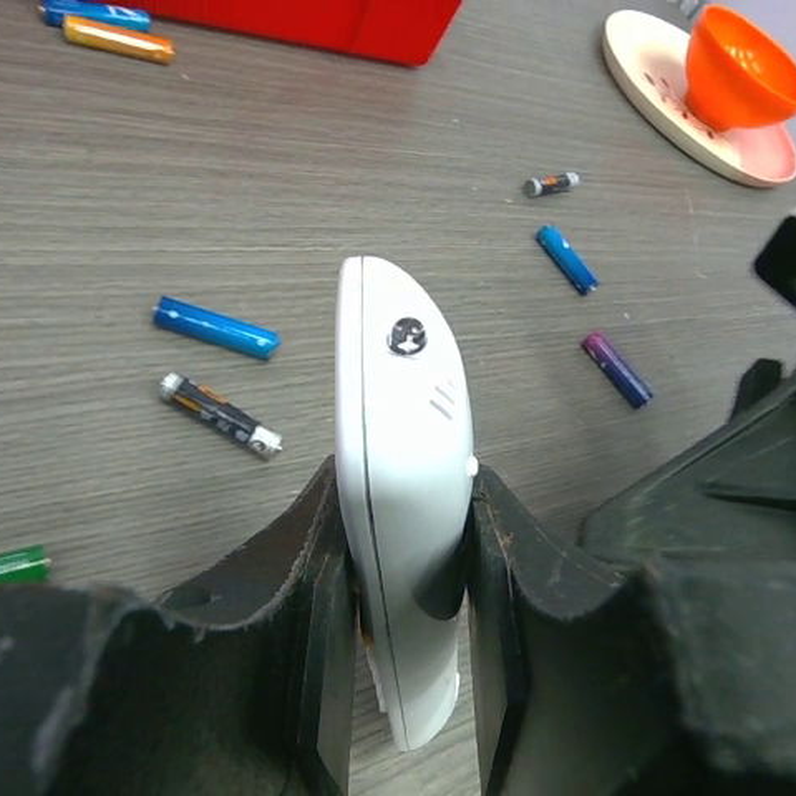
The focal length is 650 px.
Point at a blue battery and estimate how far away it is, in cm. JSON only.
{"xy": [186, 319], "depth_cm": 22.0}
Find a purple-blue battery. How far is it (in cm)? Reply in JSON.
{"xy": [614, 365], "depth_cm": 31.3}
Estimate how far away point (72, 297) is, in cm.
21.5
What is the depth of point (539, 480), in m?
0.265
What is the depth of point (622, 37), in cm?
54.0
